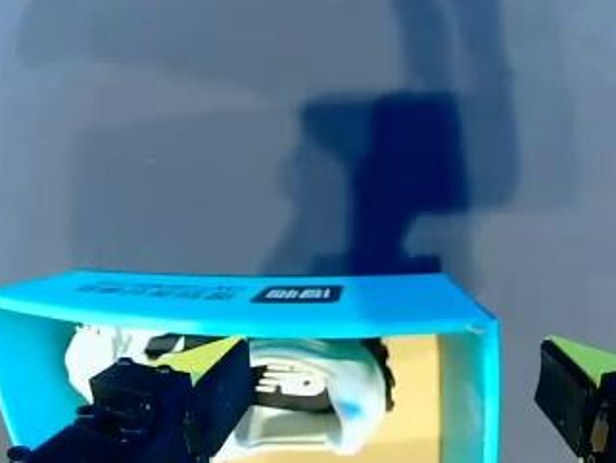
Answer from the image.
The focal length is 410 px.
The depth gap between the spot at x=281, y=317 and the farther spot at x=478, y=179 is ten centimetres.
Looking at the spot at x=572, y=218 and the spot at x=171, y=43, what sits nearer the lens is the spot at x=572, y=218.
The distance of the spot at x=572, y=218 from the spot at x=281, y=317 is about twenty-seven centimetres.
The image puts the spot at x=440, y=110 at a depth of thirty-two centimetres.
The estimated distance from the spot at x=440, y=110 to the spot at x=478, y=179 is seven centimetres.
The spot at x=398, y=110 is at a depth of thirty-two centimetres.
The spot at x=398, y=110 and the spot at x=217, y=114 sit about sixteen centimetres from each other.
